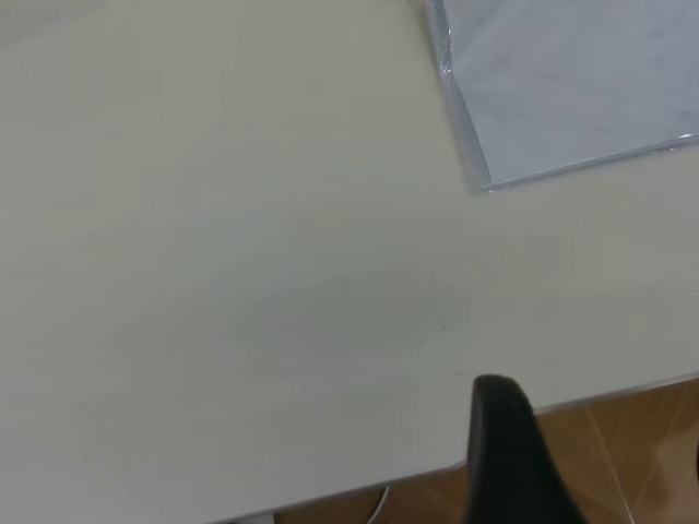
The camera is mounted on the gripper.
Estimate the camera's range to the bench near (218, 274). Reply in plain English. By my estimate, the bench near (218, 274) is 51.9 cm from the camera.
how far away is the surface at (226, 278) from the camera in this shot
Reply in plain English. Relative to the camera, the surface at (226, 278) sits at a depth of 51.7 cm.
Distance of the surface at (72, 205) from the lens? Reply in plain English. The estimated depth of the surface at (72, 205) from the camera is 55.2 cm.
